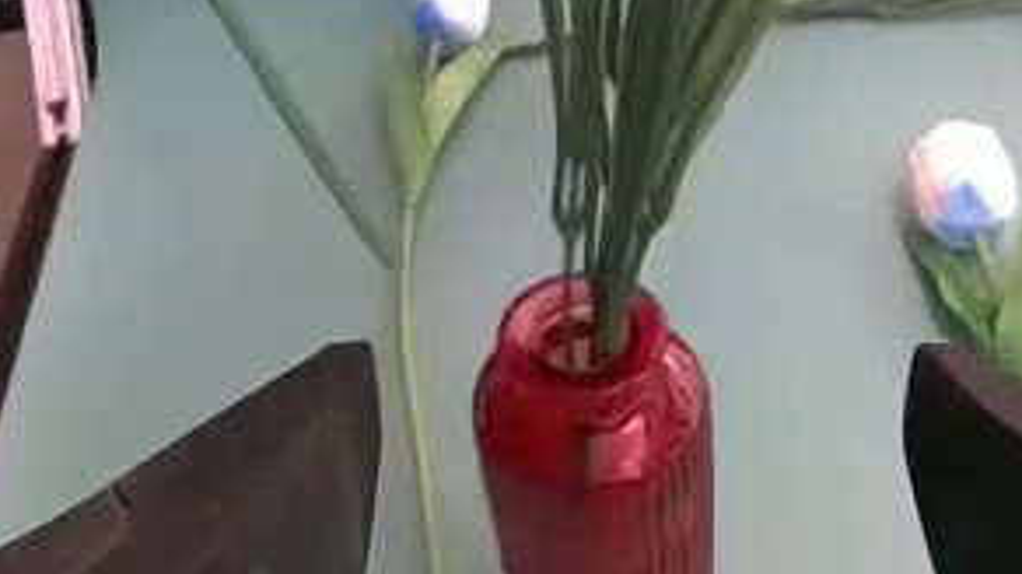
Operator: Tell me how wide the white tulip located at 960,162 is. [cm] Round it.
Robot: 4
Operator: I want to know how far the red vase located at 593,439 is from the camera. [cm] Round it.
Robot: 23
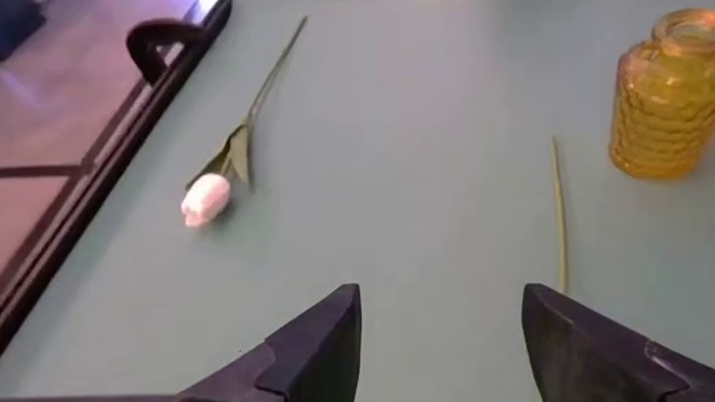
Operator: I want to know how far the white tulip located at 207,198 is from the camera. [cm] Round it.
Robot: 35
